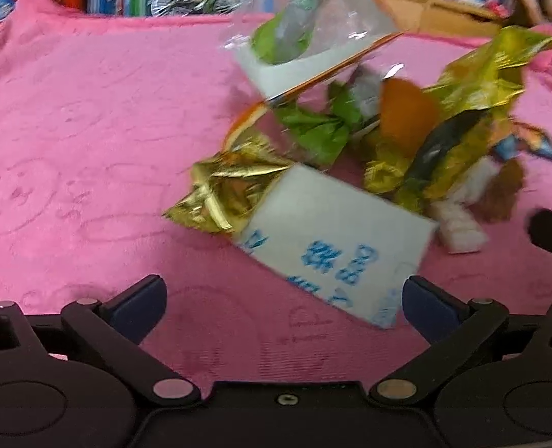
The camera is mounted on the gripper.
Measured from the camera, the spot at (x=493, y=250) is 20.2 centimetres away.
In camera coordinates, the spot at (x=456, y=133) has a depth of 17.7 centimetres.
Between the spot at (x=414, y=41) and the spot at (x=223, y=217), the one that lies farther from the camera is the spot at (x=414, y=41).
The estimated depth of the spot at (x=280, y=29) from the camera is 21.0 centimetres.
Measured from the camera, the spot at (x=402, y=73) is 42.4 centimetres away.
